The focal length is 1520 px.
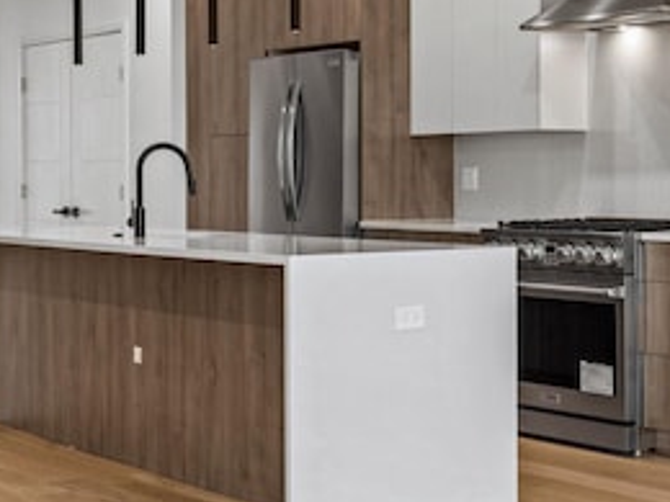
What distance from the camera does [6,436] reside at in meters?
6.64

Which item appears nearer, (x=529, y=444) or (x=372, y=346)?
(x=372, y=346)

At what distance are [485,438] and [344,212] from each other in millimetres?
2771

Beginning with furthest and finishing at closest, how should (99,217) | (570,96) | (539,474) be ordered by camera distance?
1. (99,217)
2. (570,96)
3. (539,474)

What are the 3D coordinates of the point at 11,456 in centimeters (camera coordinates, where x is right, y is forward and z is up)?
(-128, 611, -81)

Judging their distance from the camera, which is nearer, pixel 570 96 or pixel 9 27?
pixel 570 96

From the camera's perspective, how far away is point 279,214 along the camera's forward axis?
7996mm

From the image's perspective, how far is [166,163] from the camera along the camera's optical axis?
892 cm

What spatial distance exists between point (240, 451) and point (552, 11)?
2486mm

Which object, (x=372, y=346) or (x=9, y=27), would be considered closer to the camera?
(x=372, y=346)

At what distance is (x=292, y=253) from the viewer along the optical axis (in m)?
4.62

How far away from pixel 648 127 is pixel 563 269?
0.92 m

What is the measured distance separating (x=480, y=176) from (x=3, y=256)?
7.81 feet

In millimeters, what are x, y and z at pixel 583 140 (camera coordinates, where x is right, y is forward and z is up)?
(1171, 7088, 521)

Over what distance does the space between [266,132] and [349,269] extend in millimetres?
3574

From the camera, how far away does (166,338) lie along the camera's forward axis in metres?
5.63

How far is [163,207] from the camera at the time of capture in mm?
8903

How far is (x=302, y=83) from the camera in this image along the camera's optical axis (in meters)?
7.81

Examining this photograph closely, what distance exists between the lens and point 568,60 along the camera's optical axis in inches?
273

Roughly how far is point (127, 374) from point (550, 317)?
1.78 m

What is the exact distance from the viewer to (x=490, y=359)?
4.93 meters

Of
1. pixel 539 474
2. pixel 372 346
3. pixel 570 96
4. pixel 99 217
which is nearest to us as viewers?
pixel 372 346

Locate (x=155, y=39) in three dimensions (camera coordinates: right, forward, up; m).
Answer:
(-1.05, 8.87, 1.24)
